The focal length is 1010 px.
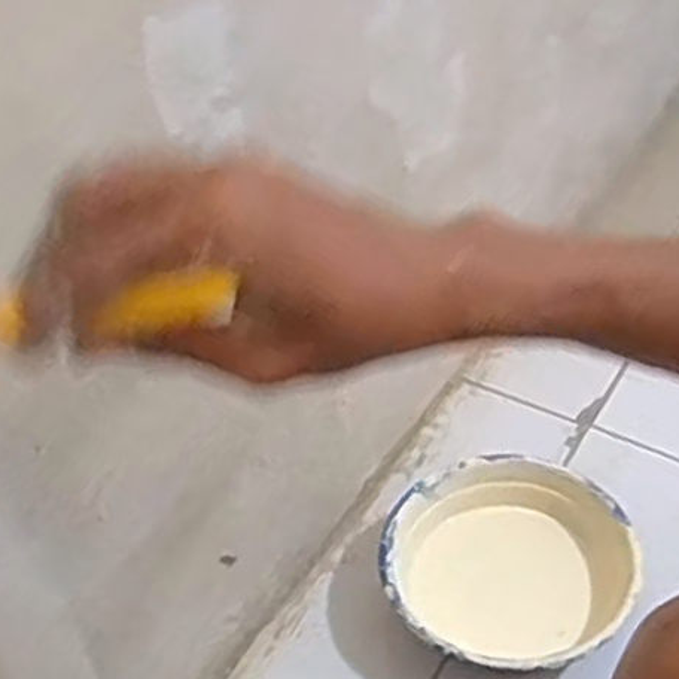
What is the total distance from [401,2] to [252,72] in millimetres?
172

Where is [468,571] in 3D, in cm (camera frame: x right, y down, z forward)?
(10.3, 18.5, 79.7)

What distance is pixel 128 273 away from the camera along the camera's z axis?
30.9 centimetres

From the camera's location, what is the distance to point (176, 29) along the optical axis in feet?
1.679

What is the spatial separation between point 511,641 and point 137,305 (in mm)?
545

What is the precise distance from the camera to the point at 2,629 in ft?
1.830

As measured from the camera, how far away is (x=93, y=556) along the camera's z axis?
0.604m

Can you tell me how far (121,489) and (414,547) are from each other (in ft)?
0.926

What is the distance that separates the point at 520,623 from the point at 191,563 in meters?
0.256

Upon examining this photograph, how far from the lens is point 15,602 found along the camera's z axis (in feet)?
1.838

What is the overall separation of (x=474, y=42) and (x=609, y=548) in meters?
0.422

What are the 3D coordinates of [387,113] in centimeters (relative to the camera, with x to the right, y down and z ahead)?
(3.6, -15.6, 71.2)

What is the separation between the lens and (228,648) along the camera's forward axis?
0.800 metres

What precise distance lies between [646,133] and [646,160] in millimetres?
39

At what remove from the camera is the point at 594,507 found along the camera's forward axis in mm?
826

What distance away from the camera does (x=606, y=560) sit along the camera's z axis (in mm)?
805

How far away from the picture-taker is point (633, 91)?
130.4 centimetres

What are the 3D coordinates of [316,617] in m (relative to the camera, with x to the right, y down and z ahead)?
(-0.016, 0.225, 0.832)
